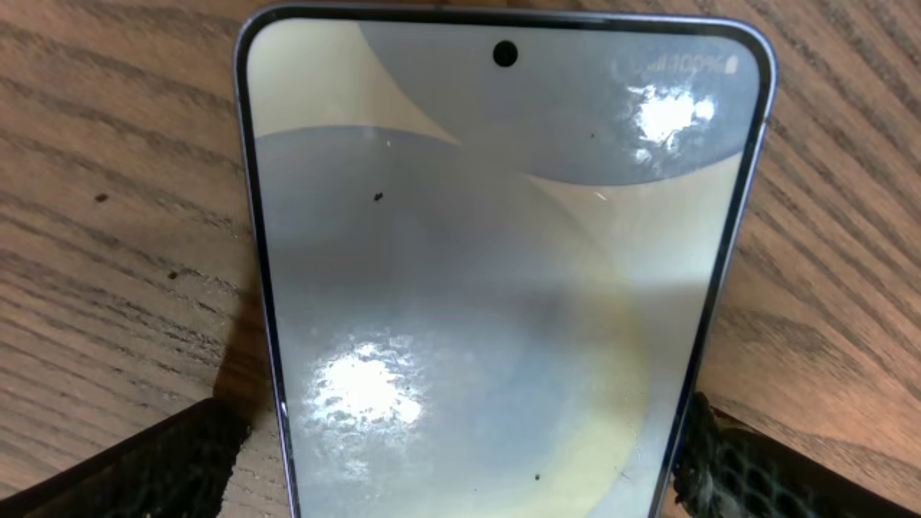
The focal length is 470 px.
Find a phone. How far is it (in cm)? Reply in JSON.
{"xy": [500, 156], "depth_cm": 7.2}
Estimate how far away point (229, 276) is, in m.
0.087
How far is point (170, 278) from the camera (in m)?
0.087
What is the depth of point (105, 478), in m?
0.063
